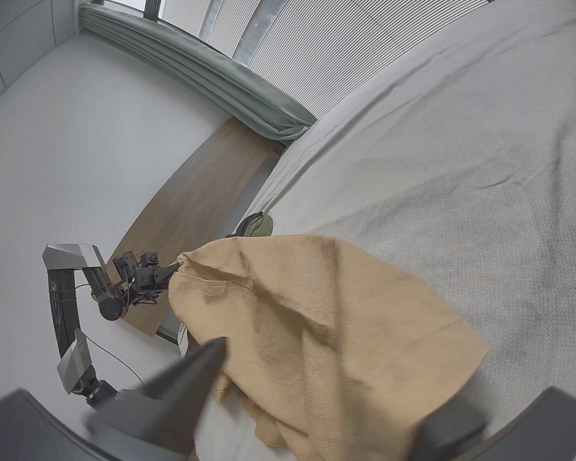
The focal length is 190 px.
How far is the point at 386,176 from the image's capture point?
25.1 cm

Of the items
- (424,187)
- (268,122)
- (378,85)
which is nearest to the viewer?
(424,187)

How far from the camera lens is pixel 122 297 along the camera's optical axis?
13.46 inches

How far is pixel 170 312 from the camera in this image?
830 millimetres

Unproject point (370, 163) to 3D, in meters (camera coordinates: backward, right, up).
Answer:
(-0.310, 0.143, 0.117)

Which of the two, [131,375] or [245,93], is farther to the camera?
[245,93]

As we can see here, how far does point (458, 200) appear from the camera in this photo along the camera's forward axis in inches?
5.50

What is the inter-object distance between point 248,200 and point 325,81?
87.1cm

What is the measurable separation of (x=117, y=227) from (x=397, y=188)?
46.91 inches

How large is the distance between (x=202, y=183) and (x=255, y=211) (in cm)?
42.3

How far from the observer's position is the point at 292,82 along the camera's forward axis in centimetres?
105.3

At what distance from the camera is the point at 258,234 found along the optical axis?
53.0cm

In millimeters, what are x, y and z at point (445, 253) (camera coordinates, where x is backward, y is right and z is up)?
(-130, 129, -18)

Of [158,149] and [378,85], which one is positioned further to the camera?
[158,149]

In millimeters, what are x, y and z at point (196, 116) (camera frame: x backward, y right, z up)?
(-1165, -640, 810)

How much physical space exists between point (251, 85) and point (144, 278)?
124.7 centimetres

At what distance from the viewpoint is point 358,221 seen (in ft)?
0.827

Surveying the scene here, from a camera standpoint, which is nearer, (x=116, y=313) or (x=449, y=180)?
(x=449, y=180)

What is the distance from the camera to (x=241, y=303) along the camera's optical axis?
0.225 metres

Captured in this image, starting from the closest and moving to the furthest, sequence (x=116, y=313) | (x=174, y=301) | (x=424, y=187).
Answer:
(x=424, y=187) < (x=174, y=301) < (x=116, y=313)

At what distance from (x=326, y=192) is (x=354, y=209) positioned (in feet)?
0.415

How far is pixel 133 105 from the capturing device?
95.2 cm

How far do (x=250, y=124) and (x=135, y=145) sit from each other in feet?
2.501
